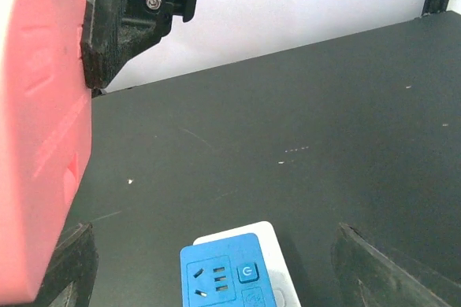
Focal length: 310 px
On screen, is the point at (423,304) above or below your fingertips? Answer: Below.
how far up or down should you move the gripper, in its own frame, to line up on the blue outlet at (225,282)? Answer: Down: 10.6 centimetres.
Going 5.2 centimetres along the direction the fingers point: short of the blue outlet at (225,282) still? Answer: Yes.
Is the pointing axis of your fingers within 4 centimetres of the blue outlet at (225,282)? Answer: No.
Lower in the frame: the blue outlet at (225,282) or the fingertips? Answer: The blue outlet at (225,282).
